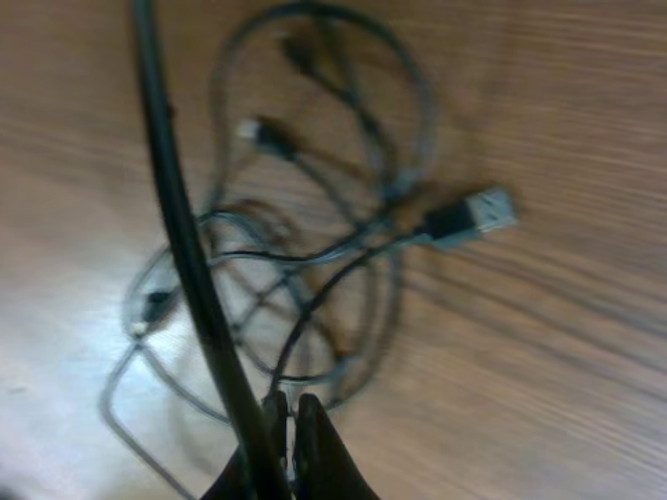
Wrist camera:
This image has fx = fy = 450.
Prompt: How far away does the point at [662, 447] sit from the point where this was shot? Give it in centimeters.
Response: 16.1 cm

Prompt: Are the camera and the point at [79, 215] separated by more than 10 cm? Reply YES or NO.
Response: YES

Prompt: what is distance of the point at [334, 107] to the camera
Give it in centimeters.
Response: 18.9 cm

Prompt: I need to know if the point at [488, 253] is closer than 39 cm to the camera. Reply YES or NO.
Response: YES

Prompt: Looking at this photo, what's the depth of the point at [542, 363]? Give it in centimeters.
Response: 17.2 cm

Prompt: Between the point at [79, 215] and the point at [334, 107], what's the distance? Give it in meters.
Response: 0.180 m

